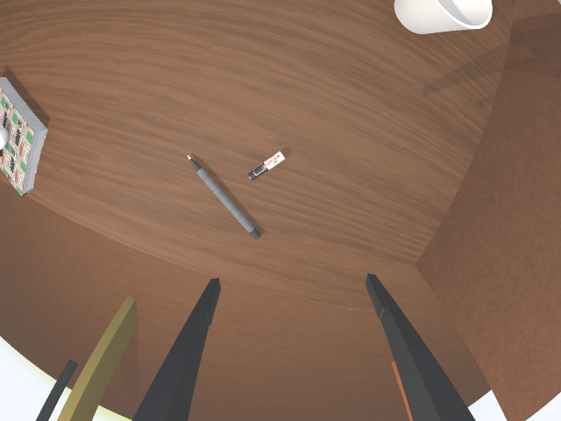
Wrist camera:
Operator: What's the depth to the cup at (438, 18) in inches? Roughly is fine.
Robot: That's 6 in.
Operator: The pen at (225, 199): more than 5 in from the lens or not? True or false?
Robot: True.
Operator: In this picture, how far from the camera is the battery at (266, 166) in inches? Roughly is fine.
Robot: The depth is 10 in.
